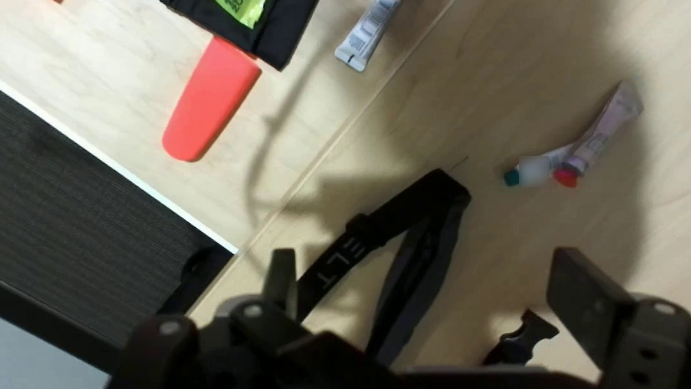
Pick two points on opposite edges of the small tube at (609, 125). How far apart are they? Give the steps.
Physical span ≈ 8.2 cm
Opposite edges: (564, 186), (635, 91)
Apparent span = √((635 - 564)² + (186 - 91)²) = 119 px
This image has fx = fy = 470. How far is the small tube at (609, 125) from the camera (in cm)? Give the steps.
Depth = focal length · physical span / apparent span = 470 · 8.2 / 119 = 32.4 cm
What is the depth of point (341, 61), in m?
0.392
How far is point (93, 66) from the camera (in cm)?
38.9
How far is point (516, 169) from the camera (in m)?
0.353
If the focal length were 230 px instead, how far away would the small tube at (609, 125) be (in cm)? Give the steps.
Depth = focal length · physical span / apparent span = 230 · 8.2 / 119 = 15.8 cm
